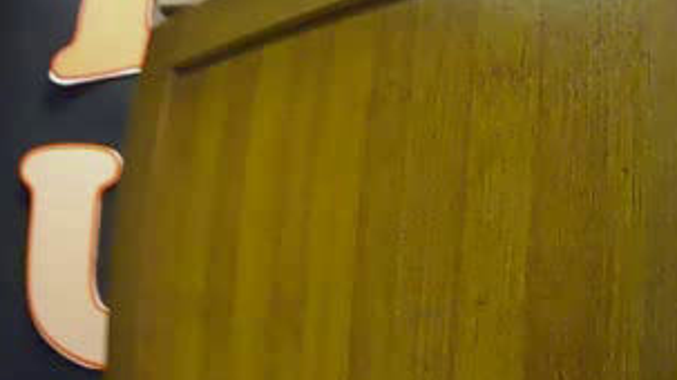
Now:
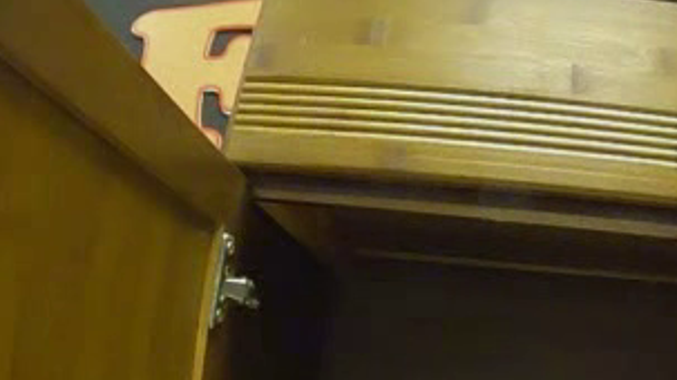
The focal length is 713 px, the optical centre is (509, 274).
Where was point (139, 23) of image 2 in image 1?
out of view
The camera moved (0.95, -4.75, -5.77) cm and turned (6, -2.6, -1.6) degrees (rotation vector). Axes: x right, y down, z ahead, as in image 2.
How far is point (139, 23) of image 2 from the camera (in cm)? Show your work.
In image 1: out of view, so can't triangulate
Estimated depth: about 92.7 cm
